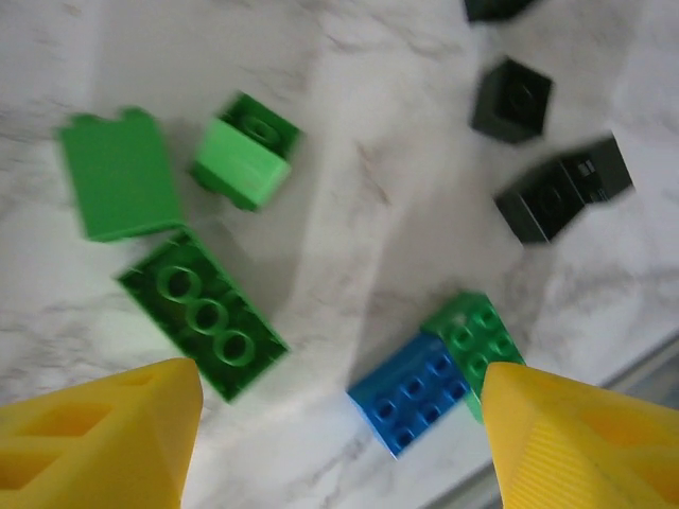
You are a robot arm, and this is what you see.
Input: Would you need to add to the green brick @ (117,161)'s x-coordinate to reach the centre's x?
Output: Yes.
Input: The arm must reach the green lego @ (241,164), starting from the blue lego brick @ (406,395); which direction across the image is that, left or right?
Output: Left.
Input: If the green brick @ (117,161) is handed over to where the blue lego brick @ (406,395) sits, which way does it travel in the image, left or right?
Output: Right.
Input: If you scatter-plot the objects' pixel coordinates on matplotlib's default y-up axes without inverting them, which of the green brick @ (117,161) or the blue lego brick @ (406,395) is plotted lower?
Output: The green brick.
